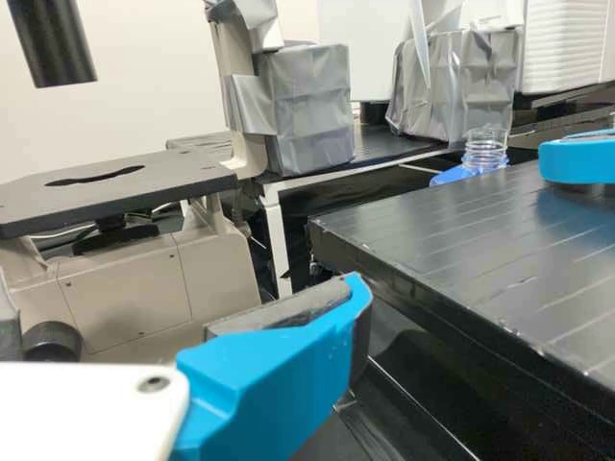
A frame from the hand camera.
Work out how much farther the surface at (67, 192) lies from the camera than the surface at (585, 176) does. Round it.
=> It's 6cm farther away.
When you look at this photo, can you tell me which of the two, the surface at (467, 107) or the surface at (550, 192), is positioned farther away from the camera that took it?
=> The surface at (467, 107) is the farther one.
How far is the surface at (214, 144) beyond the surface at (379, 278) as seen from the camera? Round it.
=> The surface at (214, 144) sits 47cm further back.
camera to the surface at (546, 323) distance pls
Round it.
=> Somewhere near 15cm.
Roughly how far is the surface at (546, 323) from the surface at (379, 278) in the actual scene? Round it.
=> I'd say 9cm.
